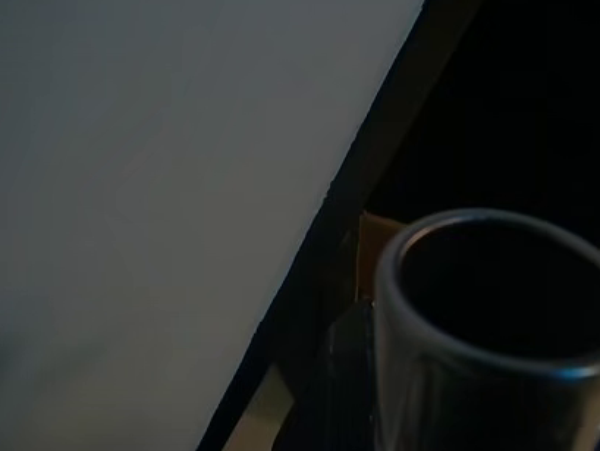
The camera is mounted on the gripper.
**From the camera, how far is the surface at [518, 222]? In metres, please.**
about 0.065 metres

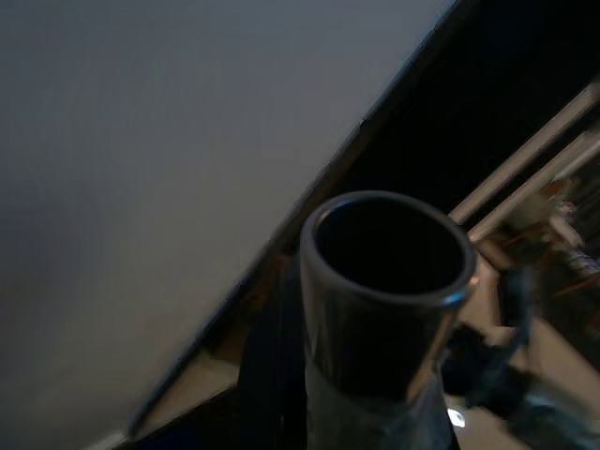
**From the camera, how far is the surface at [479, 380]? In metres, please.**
about 0.310 metres

